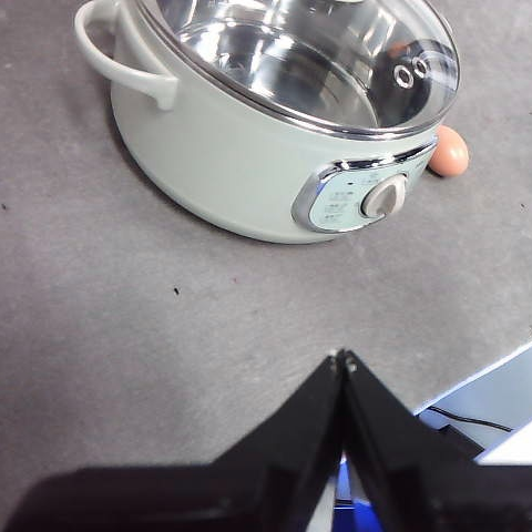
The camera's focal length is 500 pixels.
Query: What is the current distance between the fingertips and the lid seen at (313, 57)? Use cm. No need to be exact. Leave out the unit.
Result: 40
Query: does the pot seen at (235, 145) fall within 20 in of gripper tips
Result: yes
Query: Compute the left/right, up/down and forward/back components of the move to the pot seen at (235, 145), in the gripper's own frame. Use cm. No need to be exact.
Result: 6 to the left, then 3 up, then 19 forward
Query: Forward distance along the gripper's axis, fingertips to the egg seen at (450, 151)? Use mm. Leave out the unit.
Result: 414
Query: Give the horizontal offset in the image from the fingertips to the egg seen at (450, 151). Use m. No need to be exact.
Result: 0.11 to the right
